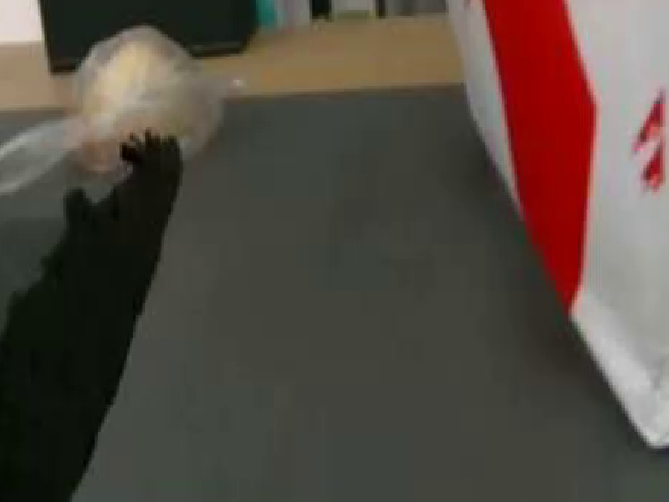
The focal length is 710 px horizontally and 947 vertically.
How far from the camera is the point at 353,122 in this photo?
53.4 centimetres

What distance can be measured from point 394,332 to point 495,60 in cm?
10.8

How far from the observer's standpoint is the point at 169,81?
51.4cm

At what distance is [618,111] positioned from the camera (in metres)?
0.210

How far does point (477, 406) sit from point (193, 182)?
26.8 centimetres

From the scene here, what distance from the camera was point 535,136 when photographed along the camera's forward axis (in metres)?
0.234

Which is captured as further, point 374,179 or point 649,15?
point 374,179

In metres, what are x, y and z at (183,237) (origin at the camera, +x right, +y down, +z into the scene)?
(-0.083, -0.007, 0.413)

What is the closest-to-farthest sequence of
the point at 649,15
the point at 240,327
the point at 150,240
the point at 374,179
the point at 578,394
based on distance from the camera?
the point at 150,240
the point at 649,15
the point at 578,394
the point at 240,327
the point at 374,179

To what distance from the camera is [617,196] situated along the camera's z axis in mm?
218

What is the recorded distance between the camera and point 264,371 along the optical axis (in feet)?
1.003

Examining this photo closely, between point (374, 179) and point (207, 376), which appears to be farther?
point (374, 179)

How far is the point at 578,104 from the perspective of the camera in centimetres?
21.7

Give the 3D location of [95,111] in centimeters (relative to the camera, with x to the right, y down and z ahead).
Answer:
(-15.9, -7.2, 49.8)

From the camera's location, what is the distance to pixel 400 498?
0.240m

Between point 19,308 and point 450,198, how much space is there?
0.342 m

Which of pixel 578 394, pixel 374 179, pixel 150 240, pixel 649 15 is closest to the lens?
pixel 150 240

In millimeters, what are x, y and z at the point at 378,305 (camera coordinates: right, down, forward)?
(21, 18, 333)

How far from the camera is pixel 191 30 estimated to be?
742 millimetres

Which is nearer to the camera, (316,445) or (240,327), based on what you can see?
(316,445)

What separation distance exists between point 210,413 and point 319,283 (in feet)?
0.277

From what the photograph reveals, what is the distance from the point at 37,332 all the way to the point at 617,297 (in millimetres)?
188

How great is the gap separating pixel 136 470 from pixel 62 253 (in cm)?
18.9
